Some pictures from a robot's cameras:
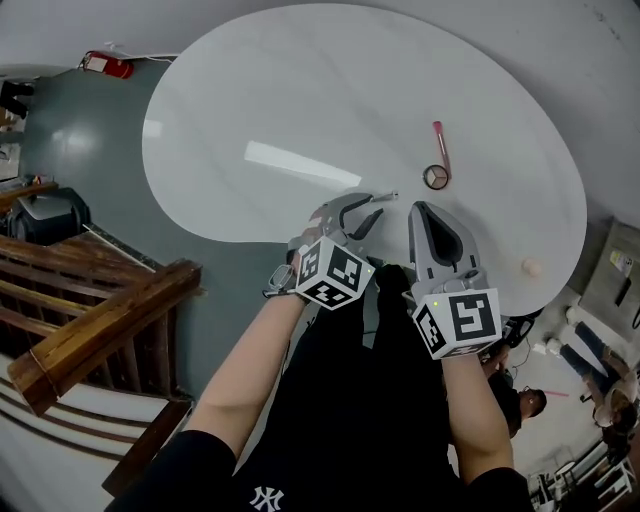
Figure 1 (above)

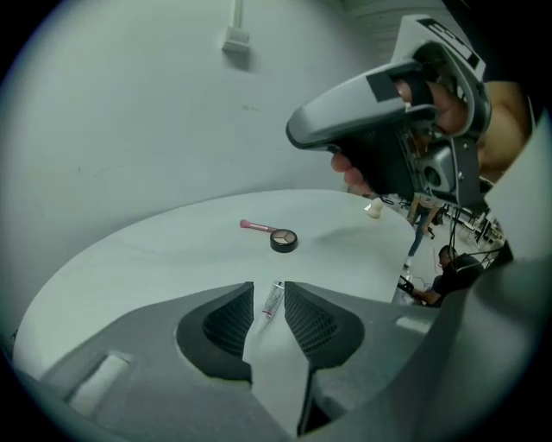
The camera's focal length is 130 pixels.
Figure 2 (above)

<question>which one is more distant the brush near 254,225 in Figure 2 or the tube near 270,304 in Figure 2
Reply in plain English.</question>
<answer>Of the brush near 254,225 in Figure 2 and the tube near 270,304 in Figure 2, the more distant from the viewpoint is the brush.</answer>
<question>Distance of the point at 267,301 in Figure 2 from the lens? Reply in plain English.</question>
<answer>In camera coordinates, the point at 267,301 in Figure 2 has a depth of 5.7 in.</answer>
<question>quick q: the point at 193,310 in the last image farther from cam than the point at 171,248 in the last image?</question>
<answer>no</answer>
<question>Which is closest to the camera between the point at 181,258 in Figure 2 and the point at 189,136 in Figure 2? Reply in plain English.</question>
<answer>Of the point at 181,258 in Figure 2 and the point at 189,136 in Figure 2, nearest the camera position is the point at 181,258 in Figure 2.</answer>
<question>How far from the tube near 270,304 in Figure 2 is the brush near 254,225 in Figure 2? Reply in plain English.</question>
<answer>As the crow flies, the brush near 254,225 in Figure 2 to the tube near 270,304 in Figure 2 is 6.7 in.</answer>
